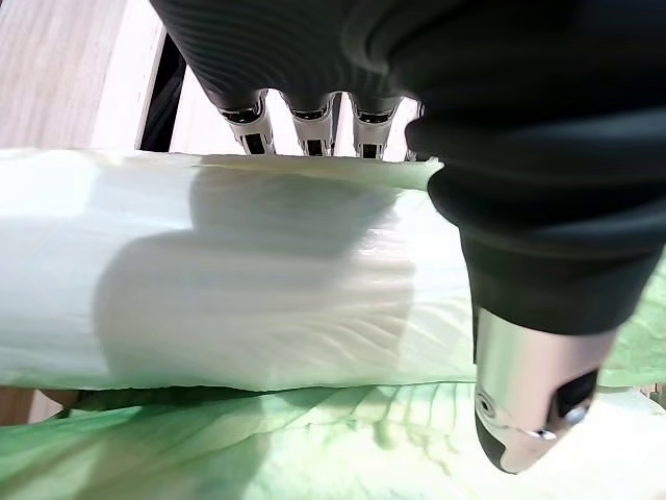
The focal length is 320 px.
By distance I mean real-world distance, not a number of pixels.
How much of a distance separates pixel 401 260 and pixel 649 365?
0.384 feet

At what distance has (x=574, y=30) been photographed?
3.9cm

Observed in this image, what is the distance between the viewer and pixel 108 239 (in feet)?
0.303

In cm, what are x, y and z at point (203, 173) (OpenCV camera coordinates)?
(-4.1, -2.9, 9.9)

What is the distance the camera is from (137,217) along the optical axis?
9.3cm

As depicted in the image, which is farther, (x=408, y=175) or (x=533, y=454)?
(x=408, y=175)

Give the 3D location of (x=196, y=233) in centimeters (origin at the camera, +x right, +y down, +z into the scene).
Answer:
(-4.1, -1.0, 9.3)

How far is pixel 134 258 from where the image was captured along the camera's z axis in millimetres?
92

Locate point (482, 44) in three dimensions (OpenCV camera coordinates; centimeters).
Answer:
(1.8, -2.9, 4.2)

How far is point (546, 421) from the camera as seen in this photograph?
6.4 centimetres

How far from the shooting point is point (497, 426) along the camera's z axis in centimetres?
7.1

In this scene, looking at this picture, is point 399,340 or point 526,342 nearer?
point 526,342

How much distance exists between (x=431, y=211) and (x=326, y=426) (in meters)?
0.079

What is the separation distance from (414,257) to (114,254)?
8.8 centimetres

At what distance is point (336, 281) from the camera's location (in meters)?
0.097

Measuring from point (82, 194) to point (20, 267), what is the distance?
0.98 inches

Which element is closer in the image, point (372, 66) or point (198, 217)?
point (372, 66)

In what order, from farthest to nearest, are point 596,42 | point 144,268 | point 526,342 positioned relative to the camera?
point 144,268 → point 526,342 → point 596,42

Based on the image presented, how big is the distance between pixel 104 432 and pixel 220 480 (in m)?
0.039

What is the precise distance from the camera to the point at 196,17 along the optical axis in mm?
60

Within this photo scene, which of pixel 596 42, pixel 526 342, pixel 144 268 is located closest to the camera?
pixel 596 42

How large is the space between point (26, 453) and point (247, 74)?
118 mm

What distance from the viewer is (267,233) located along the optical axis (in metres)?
0.095
